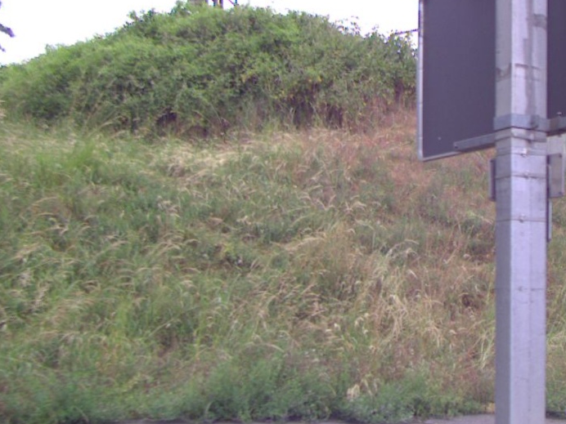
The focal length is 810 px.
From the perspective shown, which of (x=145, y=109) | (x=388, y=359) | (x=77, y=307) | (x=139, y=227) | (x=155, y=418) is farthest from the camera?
(x=145, y=109)

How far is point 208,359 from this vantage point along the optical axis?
780cm

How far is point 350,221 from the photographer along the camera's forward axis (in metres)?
10.2

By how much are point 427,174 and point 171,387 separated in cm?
725

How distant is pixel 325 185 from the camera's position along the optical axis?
12.7 m

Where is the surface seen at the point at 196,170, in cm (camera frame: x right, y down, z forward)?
(-128, -60, 1287)

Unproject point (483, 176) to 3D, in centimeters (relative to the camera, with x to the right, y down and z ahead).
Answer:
(339, -58, 1348)

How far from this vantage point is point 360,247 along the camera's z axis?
1082cm

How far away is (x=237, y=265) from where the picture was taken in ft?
34.1

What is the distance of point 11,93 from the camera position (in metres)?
18.9

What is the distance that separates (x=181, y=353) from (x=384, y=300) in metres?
2.23

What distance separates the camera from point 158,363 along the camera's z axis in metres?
7.69

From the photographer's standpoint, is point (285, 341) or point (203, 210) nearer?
point (285, 341)

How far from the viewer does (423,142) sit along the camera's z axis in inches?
198

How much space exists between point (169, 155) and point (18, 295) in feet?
14.2

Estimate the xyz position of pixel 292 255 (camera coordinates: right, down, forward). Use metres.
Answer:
(0.14, 0.53, 10.25)

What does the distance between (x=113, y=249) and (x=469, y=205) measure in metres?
5.30

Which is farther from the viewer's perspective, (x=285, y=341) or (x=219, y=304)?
(x=219, y=304)

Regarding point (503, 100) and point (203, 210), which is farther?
point (203, 210)

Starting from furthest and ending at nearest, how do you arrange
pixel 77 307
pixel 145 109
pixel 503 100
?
pixel 145 109 → pixel 77 307 → pixel 503 100

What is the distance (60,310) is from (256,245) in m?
2.72

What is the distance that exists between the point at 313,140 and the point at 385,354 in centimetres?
724

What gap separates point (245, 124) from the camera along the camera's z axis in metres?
15.9
